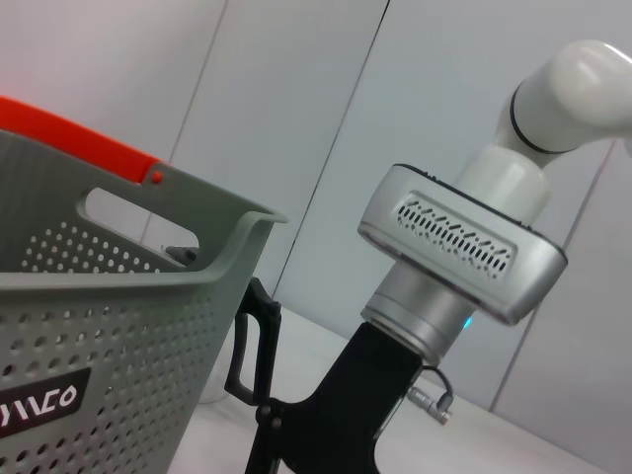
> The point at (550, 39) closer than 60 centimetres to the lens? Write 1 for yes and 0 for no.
0
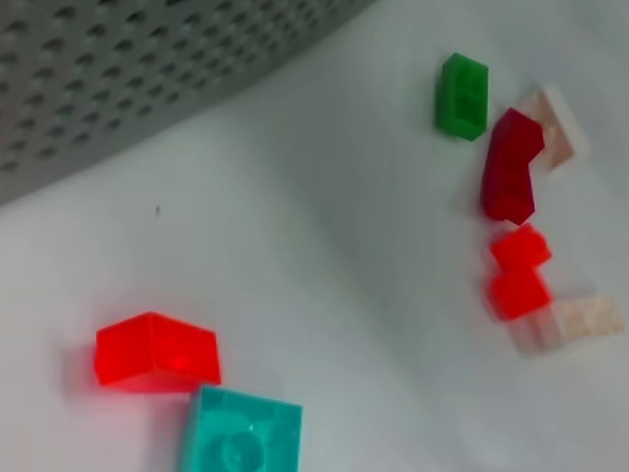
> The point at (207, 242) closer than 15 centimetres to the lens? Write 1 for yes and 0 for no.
0
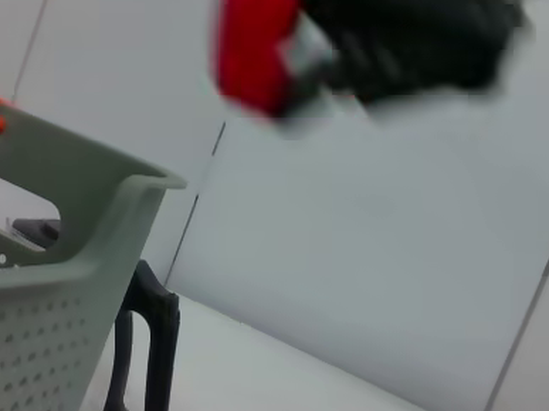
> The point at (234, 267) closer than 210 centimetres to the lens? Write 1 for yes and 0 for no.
1
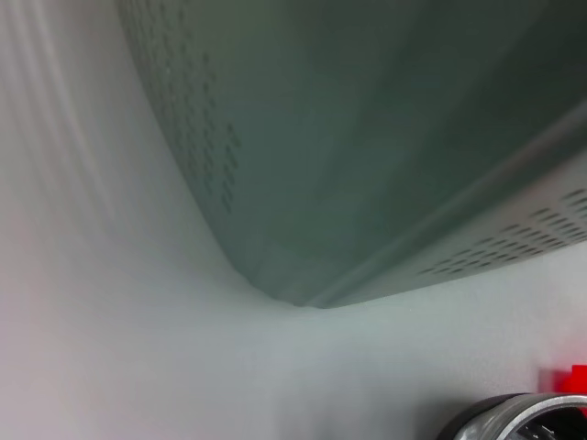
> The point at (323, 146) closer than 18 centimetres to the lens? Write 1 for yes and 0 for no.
1
